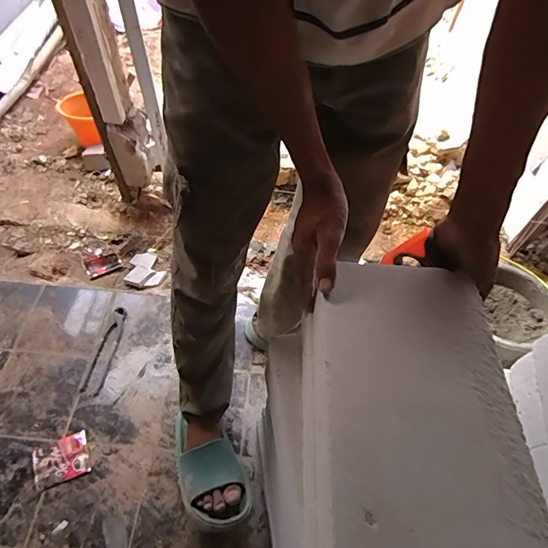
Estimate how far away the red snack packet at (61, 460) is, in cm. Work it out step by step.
Endpoints: (32, 470), (88, 450)
Actual size ≈ 12.9 cm
Size in the image = √((88 - 32)² + (470 - 450)²) = 59 px
Focal length ≈ 390 px
Depth = focal length × actual size / size in the image = 390 × 12.9 / 59 = 85.3 cm
